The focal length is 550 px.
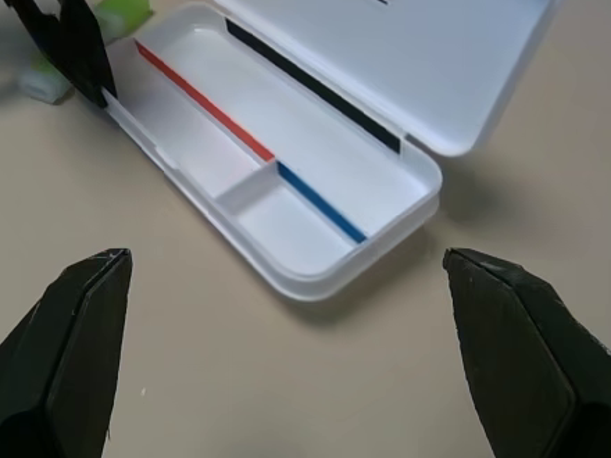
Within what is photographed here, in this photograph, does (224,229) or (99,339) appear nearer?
(99,339)

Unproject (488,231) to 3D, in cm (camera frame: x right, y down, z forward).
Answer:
(8.8, 0.1, 27.9)

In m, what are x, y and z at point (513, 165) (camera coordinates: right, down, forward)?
(0.112, -0.034, 0.311)

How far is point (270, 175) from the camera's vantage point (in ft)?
0.871

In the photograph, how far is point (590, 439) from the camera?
0.080 metres

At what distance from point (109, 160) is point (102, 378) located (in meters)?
0.195

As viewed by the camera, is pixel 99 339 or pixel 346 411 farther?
pixel 346 411

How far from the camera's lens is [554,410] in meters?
0.083

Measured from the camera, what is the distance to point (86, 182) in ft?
0.848

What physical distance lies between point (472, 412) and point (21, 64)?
30.5 centimetres

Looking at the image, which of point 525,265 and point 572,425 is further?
point 525,265

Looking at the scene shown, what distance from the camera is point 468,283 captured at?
116mm

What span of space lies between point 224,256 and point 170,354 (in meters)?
0.052

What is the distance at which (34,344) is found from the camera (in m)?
0.081

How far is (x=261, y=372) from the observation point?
214 mm

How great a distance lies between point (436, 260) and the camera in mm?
263

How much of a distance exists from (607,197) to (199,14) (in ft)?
0.846
